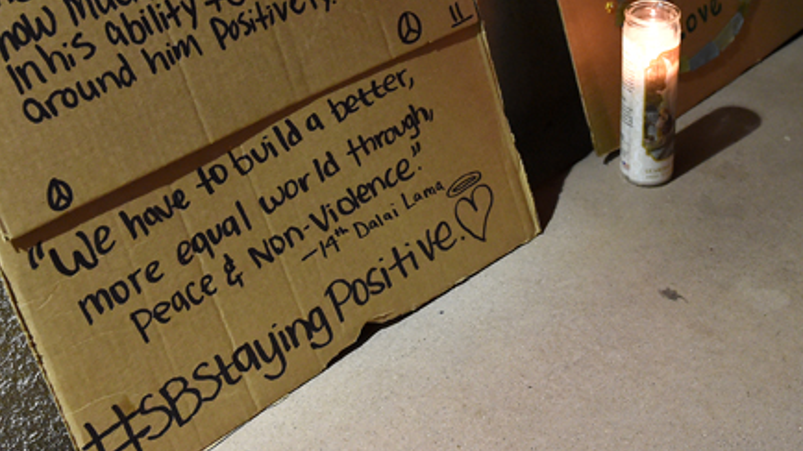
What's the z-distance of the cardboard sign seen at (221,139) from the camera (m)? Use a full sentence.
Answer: Measured from the camera, the cardboard sign seen at (221,139) is 0.989 meters away.
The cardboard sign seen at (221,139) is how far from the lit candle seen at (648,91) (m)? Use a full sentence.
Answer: The Euclidean distance from the lit candle seen at (648,91) to the cardboard sign seen at (221,139) measures 0.434 meters.
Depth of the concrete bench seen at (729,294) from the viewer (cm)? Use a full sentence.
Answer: The distance from the camera to the concrete bench seen at (729,294) is 112.2 centimeters.
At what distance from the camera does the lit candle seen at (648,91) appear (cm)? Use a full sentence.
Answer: Relative to the camera, the lit candle seen at (648,91) sits at a depth of 118.9 centimeters.
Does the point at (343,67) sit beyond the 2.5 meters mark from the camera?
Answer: No.
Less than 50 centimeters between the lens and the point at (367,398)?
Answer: No.
